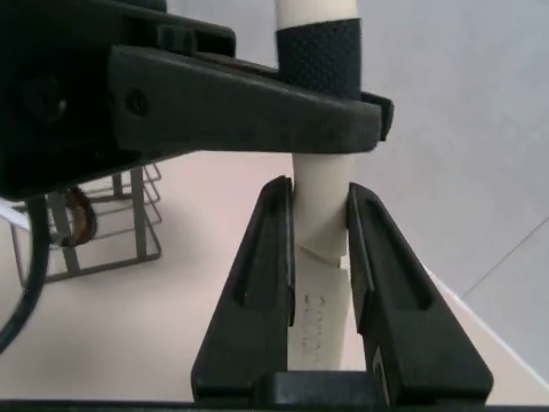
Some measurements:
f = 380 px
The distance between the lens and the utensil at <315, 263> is 116 millimeters.
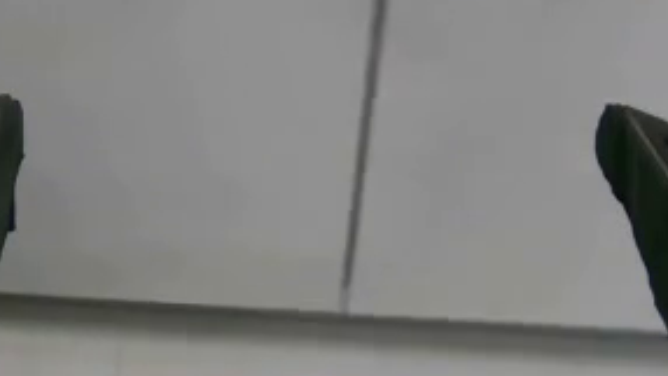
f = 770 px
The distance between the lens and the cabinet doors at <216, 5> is 412 millimeters.
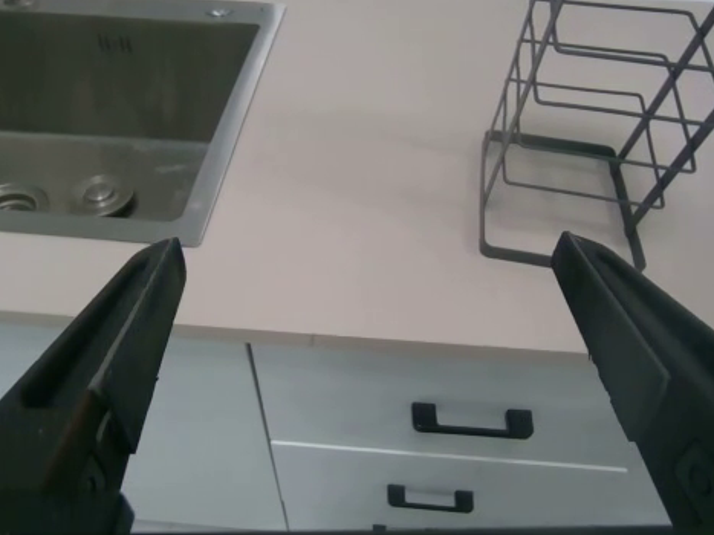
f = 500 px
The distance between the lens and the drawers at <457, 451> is 494 millimeters.
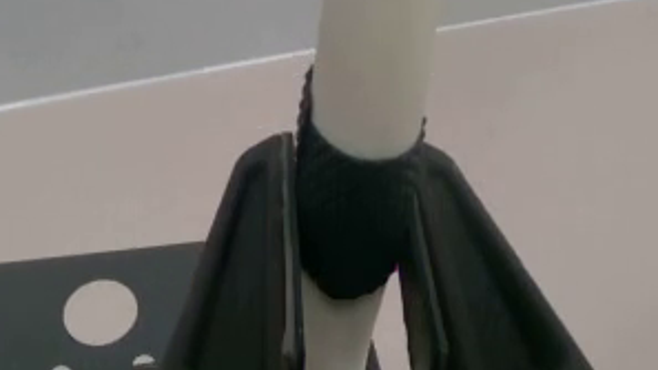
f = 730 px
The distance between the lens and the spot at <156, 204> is 450 millimeters.
